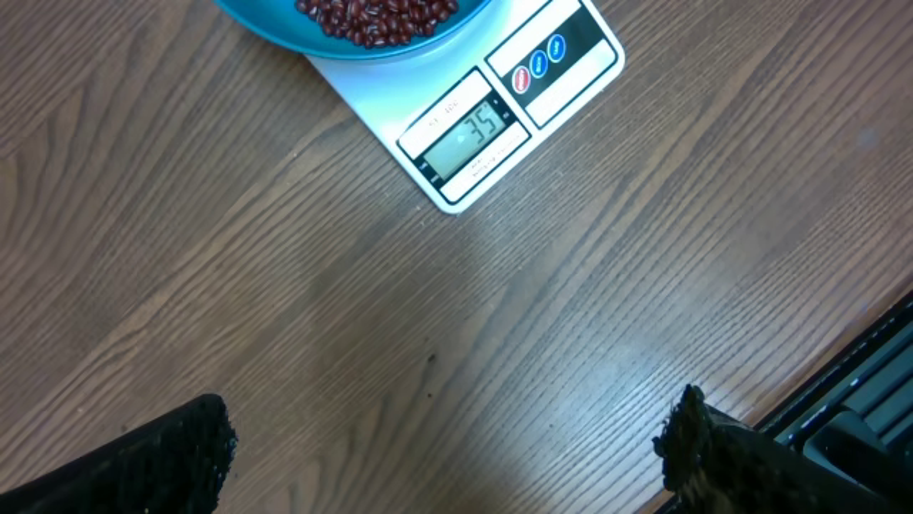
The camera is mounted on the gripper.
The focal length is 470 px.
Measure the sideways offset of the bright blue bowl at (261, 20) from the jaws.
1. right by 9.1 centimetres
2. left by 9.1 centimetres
2
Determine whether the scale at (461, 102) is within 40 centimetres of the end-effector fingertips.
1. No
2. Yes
2
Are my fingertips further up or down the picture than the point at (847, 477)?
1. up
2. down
1
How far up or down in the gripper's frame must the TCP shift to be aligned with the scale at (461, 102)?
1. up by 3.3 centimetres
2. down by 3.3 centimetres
1
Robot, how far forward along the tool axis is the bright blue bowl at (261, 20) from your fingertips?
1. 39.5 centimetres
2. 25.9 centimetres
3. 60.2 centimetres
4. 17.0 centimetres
4
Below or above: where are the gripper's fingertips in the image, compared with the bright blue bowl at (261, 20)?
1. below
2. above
1
